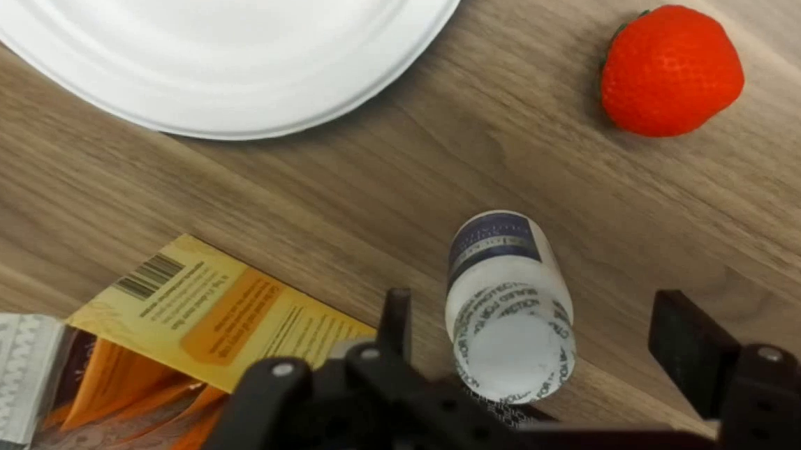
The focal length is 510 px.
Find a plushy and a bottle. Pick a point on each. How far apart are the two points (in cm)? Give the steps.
Plushy: at (671, 72), depth ≈ 16.9 cm
Bottle: at (511, 307), depth ≈ 16.2 cm
Offset across the image ≈ 9.3 cm
Depth offset = 16.9 − 16.2 = 0.7 cm
Distance = √(offset across the image² + depth offset²) = √(9.3² + 0.7²) = 9.3 cm
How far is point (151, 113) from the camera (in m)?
0.207
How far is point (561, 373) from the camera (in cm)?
16.7
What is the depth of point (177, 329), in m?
0.193
